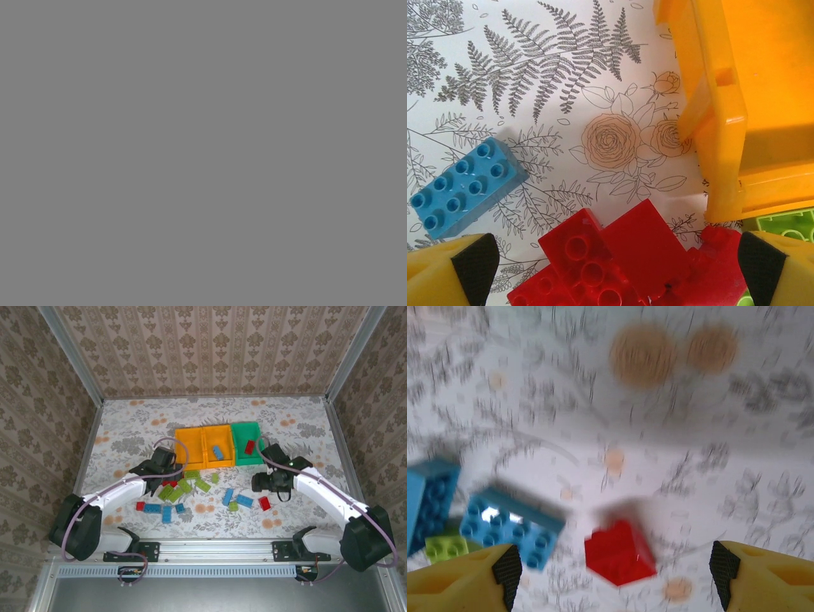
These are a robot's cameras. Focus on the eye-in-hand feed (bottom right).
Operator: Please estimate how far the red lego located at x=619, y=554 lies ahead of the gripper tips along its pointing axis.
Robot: Around 0.040 m.
